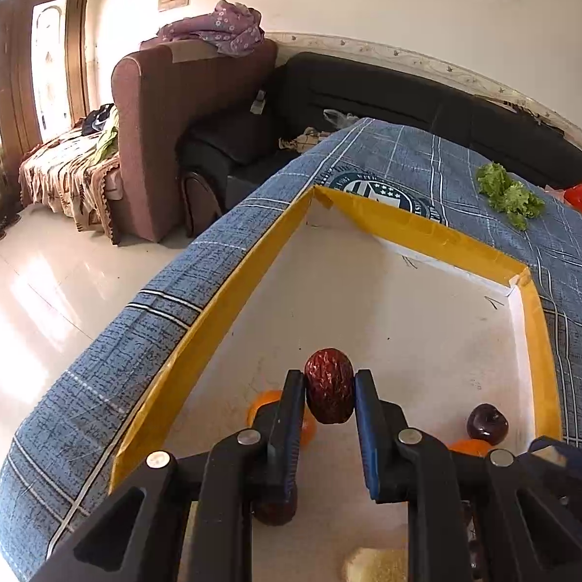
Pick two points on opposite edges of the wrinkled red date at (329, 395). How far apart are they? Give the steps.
Actual span: about 3.0 cm
Edges: (327, 349), (331, 423)
Span in pixels = sqrt((331 - 327)^2 + (423 - 349)^2) = 74 px
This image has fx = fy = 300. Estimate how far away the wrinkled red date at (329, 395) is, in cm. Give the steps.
Distance from the camera = focal length * actual span / span in pixels = 300 * 3.0 / 74 = 12.2 cm
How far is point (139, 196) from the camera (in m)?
1.05
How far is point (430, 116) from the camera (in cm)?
116.5
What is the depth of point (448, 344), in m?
0.22
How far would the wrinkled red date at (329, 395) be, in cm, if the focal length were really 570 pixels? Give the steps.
Distance from the camera = focal length * actual span / span in pixels = 570 * 3.0 / 74 = 23.1 cm
